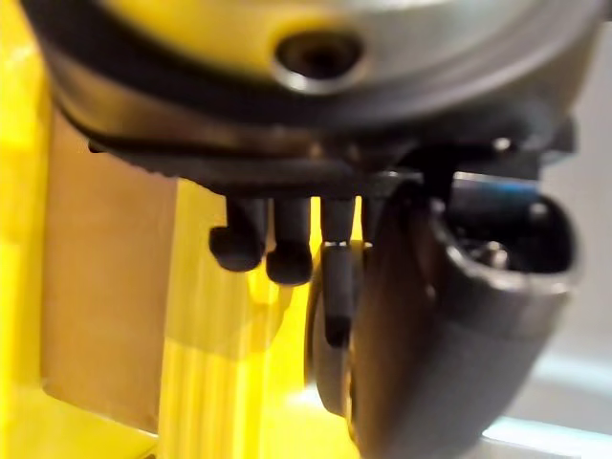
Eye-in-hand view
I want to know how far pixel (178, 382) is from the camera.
about 14.0 cm
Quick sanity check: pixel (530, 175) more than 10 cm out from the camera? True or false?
false
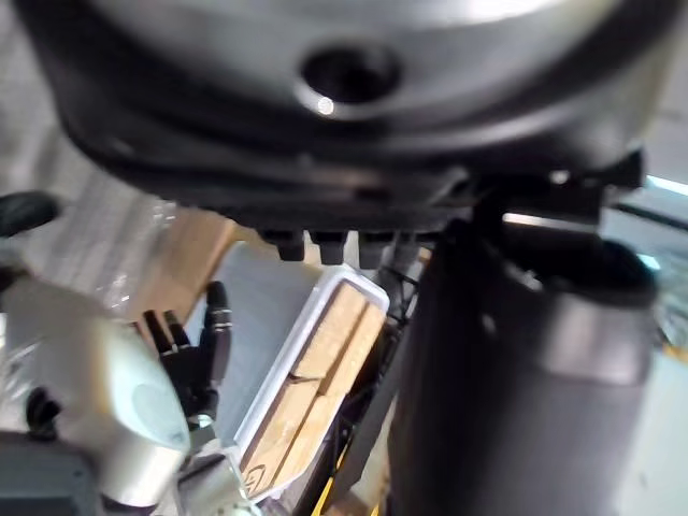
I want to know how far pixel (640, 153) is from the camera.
about 6.2 cm
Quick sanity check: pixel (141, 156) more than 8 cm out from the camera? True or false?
false
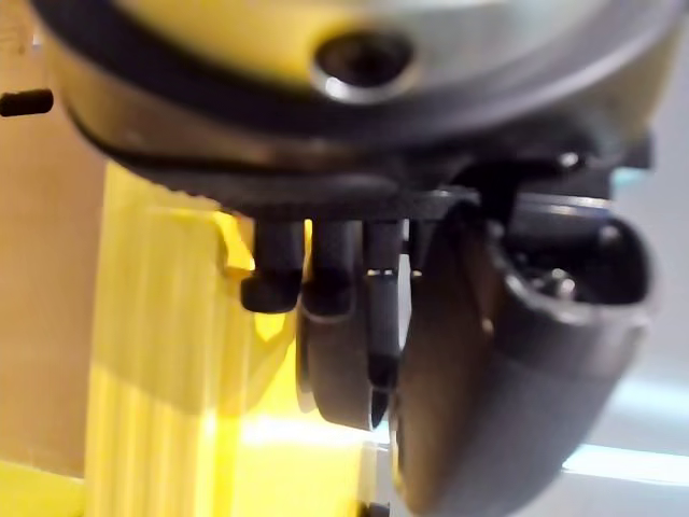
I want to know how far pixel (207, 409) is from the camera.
about 10.1 cm
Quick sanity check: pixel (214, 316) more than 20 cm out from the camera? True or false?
false
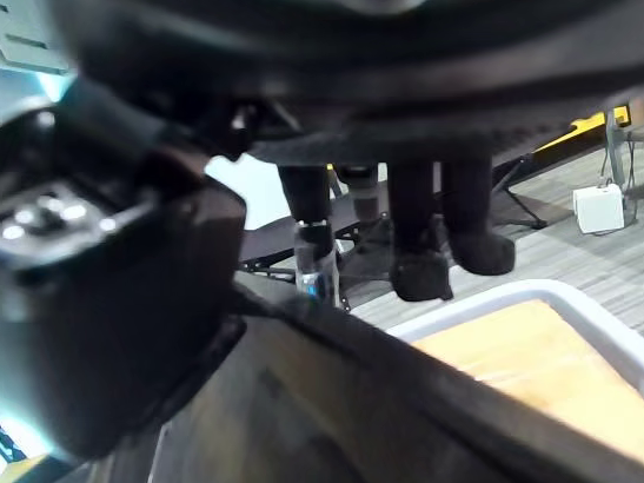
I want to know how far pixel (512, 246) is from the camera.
about 11.0 cm
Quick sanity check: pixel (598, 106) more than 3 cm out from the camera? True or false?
true
